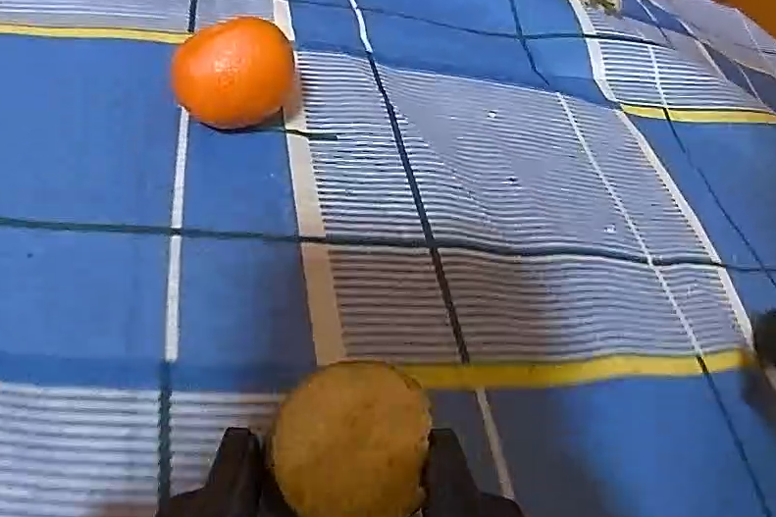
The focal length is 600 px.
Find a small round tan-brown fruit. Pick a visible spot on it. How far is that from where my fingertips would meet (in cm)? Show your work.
Where the fingertips would meet: pixel (335, 444), depth ≈ 13.1 cm
Small round tan-brown fruit: pixel (350, 448), depth ≈ 10.7 cm
Forward = object depth − fingertip depth = 10.7 − 13.1 = -2.4 cm
Right of the fingertips ≈ 0.3 cm
Down from the fingertips ≈ -0.5 cm
Total distance = √(forward² + right² + down²) = √((-2.4)² + 0.3² + (-0.5)²) = 2.5 cm
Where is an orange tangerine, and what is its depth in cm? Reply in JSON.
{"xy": [232, 71], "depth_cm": 17.6}
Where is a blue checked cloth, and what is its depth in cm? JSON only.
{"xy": [26, 154], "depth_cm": 17.1}
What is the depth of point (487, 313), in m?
0.173
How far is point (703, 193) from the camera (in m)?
0.251
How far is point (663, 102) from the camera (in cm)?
29.0
